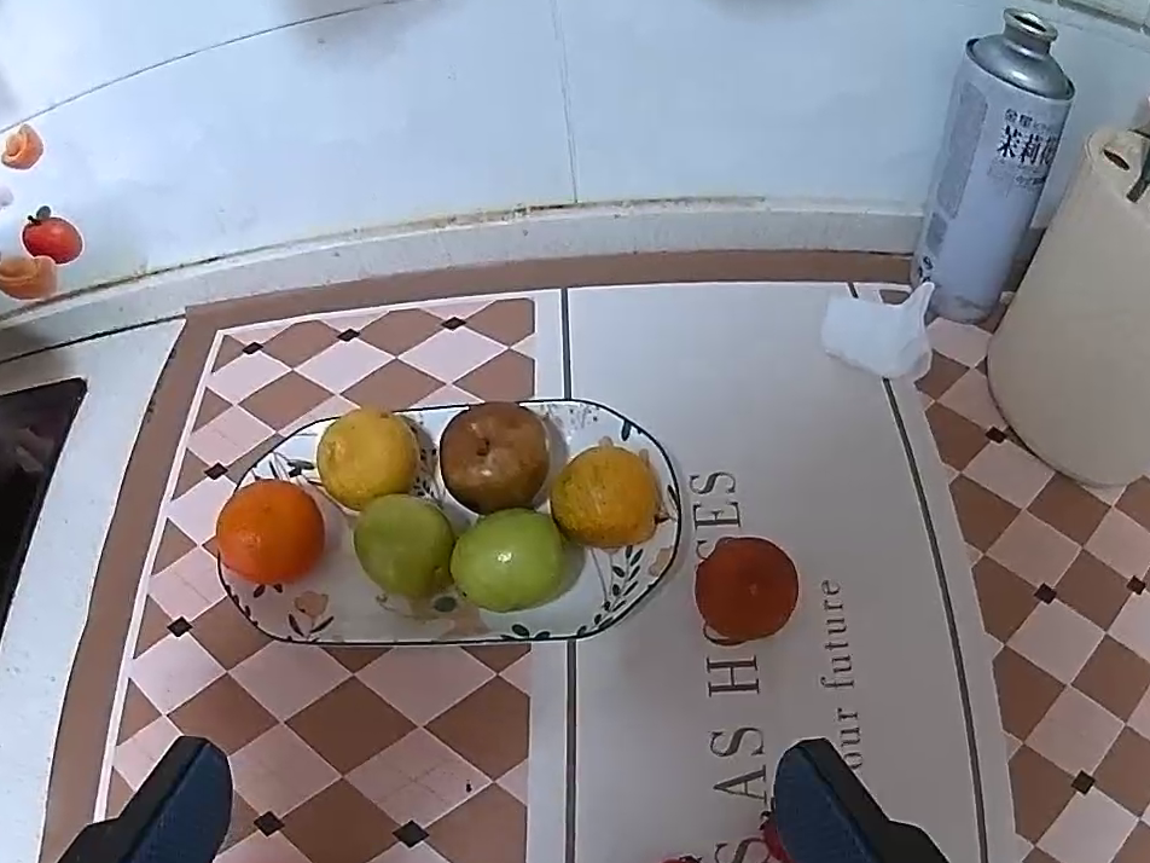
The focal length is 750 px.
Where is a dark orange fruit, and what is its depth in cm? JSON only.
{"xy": [745, 585], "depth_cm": 36.2}
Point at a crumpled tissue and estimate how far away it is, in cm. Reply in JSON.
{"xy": [875, 330], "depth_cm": 47.6}
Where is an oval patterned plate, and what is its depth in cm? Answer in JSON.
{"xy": [312, 620], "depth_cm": 43.0}
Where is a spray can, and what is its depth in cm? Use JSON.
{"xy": [994, 169], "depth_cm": 36.6}
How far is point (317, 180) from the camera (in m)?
0.511
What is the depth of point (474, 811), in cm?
37.7
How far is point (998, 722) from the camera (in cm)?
34.7
